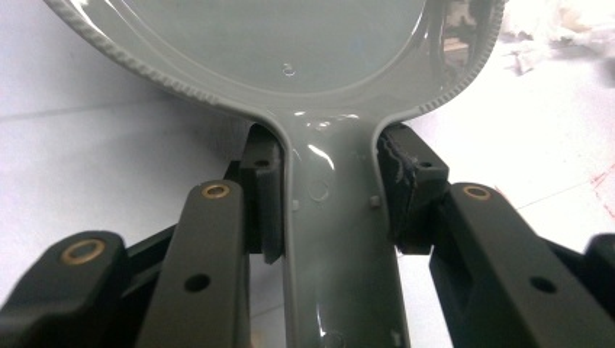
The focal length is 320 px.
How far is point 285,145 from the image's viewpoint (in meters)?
0.093

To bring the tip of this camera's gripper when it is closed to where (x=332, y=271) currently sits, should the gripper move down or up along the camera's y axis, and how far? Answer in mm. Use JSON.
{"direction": "down", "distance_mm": 31}

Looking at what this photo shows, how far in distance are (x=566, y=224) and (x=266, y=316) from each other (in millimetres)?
174

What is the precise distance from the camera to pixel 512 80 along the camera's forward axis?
198 mm

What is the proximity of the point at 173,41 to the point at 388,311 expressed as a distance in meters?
0.108

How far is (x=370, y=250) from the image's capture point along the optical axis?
0.087 m

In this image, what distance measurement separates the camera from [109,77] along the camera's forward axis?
4.93 inches

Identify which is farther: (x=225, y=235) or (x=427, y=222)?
(x=427, y=222)

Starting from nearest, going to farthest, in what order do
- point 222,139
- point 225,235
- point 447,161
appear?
1. point 225,235
2. point 222,139
3. point 447,161

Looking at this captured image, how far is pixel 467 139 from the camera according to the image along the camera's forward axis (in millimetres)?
173

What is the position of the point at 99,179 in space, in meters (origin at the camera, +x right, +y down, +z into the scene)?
(-0.076, 0.002, 0.115)

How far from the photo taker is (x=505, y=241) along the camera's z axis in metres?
0.063

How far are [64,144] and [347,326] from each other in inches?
4.57

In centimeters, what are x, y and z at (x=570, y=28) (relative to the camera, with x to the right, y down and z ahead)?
(17.8, -9.9, 21.2)

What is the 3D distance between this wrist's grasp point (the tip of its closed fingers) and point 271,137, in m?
0.020

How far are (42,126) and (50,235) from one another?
0.040 meters

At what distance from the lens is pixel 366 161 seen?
0.316 feet

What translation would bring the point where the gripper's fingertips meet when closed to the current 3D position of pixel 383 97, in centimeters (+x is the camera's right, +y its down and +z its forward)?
(2.4, -2.4, 1.1)

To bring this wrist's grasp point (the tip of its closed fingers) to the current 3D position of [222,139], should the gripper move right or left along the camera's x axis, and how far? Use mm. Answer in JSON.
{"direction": "left", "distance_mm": 41}

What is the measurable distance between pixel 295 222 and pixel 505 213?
5.2 cm

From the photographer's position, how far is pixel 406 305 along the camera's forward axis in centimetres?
13.6

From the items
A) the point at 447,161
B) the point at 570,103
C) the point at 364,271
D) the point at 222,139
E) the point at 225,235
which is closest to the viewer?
the point at 225,235

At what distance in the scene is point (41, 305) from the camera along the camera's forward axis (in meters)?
0.047

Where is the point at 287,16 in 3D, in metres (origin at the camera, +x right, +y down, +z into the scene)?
(-0.008, -0.063, 0.125)

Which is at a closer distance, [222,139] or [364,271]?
[364,271]

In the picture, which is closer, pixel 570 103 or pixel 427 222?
pixel 427 222

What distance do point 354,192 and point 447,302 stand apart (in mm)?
37
